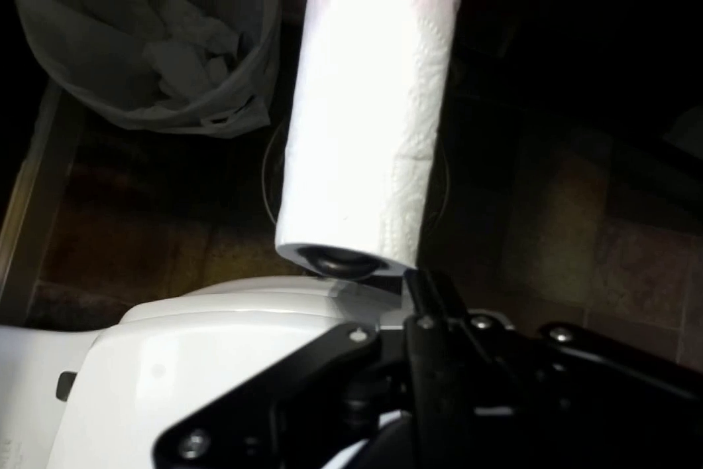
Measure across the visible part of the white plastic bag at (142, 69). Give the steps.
Actual span ≈ 25.5 cm
Endpoints: (43, 69), (278, 69)
Apparent span = 278 - 43 = 235 px
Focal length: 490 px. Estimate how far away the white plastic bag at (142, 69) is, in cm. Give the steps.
Distance from the camera = focal length · actual span / apparent span = 490 · 25.5 / 235 = 53.2 cm
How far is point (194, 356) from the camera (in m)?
0.356
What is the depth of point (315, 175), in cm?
16.7
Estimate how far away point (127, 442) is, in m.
0.354
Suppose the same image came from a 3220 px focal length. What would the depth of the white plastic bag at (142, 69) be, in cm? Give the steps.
Distance from the camera = focal length · actual span / apparent span = 3220 · 25.5 / 235 = 349.4 cm
